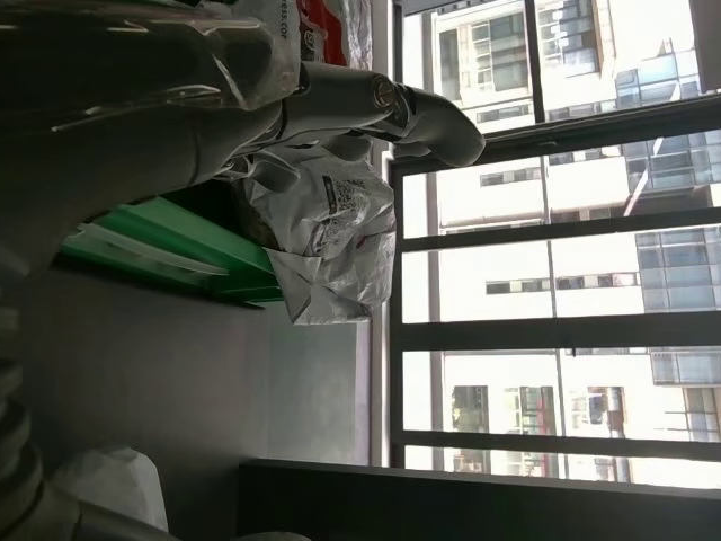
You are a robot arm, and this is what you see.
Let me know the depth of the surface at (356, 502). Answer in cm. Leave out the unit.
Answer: 38.5
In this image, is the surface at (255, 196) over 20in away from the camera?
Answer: no
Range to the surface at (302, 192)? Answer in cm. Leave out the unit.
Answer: 34.5
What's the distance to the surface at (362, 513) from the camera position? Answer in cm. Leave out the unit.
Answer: 38.0
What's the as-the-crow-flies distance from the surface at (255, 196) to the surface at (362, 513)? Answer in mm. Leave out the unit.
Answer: 258
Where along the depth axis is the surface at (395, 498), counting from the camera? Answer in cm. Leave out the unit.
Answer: 37.3
